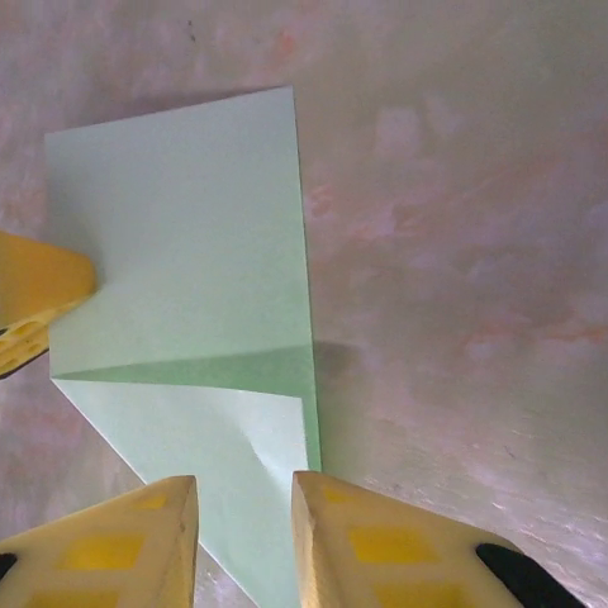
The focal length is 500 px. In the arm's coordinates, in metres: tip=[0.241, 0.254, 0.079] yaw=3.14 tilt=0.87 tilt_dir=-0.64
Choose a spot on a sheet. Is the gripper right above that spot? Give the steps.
Sheet: at (188, 253)
Spot straight below the gripper: (407, 434)
Gap right in the image ≈ -0.071 m
Gap up in the image ≈ 0.059 m
Image right, in the arm's axes = (cos(yaw), sin(yaw)) = (cos(3.14), sin(3.14)) = (-1.000, 0.002)
Image up, in the arm's axes = (-sin(yaw), cos(yaw)) = (-0.002, -1.000)
Move = gap right · image right + gap up · image up = -0.071 · (-1.000, 0.002) + 0.059 · (-0.002, -1.000) = (0.071, -0.059) m
Goal = tip + move = (0.241, 0.254) + (0.071, -0.059) = (0.312, 0.195) m
Distance to move = √(0.071² + (-0.059)²) = 0.092 m
Lined up (within 0.02 m)? 0.092 ≥ 0.02, so no
